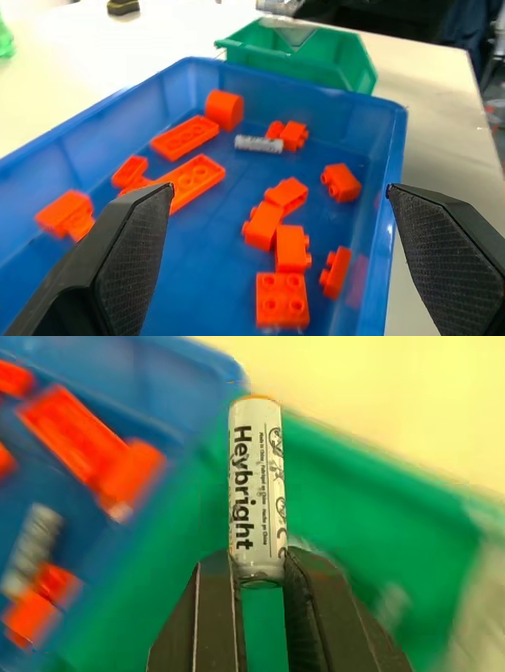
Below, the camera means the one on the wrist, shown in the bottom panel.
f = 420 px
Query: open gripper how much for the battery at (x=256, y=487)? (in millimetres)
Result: Looks like 13 millimetres.
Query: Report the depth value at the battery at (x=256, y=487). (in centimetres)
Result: Estimated at 9.8 centimetres.
